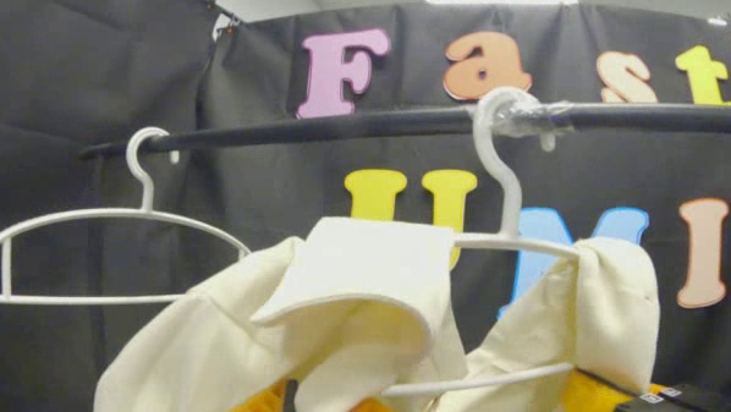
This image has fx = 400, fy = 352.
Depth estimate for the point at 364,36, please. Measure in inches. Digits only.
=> 43.7
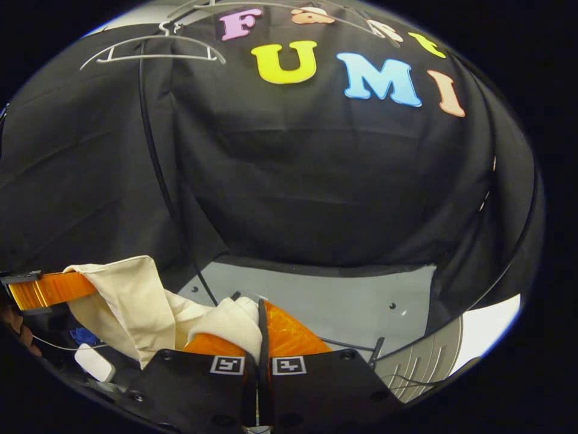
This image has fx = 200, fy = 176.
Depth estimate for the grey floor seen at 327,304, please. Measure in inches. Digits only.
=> 34.4
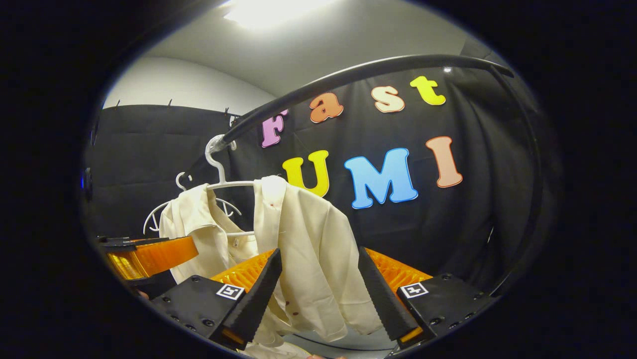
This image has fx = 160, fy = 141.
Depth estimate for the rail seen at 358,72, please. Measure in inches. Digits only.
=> 4.3
